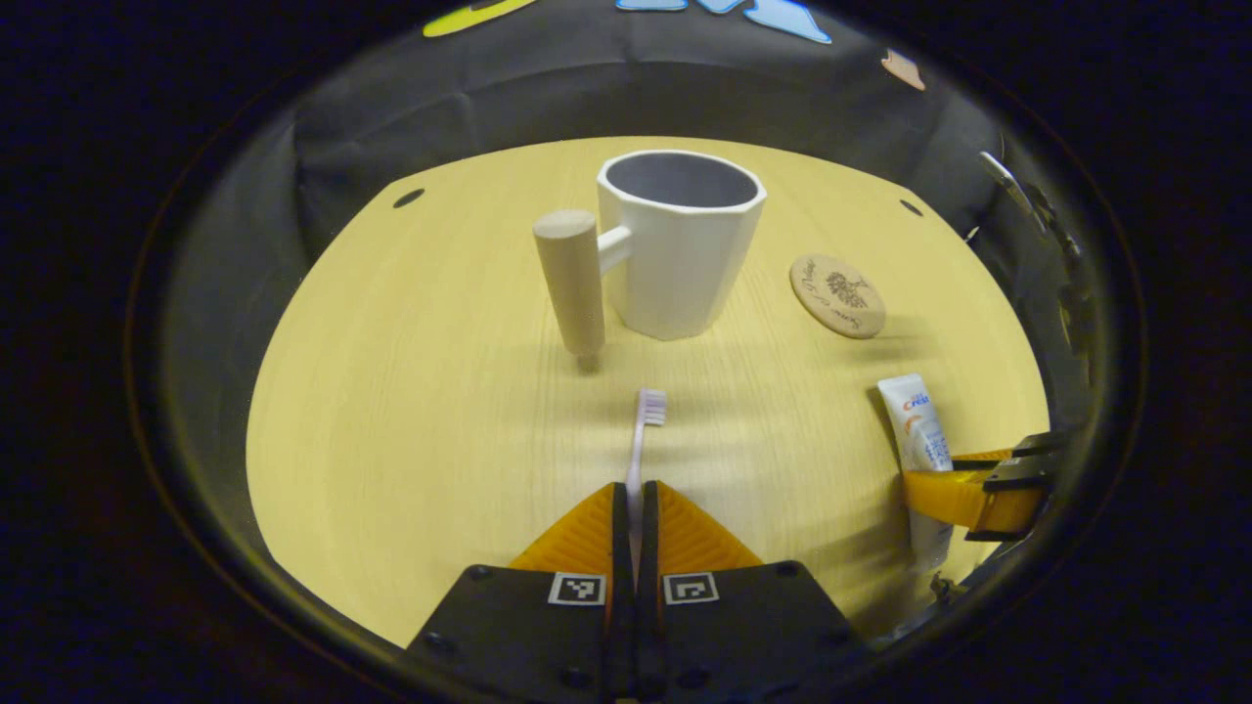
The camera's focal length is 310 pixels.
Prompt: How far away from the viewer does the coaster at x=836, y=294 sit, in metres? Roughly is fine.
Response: Around 0.22 m

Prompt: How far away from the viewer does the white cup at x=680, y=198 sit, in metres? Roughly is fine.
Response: Around 0.17 m

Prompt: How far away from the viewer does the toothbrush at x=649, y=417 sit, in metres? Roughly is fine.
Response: Around 0.18 m

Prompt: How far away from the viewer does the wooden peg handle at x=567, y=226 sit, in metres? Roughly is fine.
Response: Around 0.10 m

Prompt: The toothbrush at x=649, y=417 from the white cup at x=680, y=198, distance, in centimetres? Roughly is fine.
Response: Around 15 cm

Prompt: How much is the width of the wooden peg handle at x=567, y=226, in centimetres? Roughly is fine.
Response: Around 2 cm

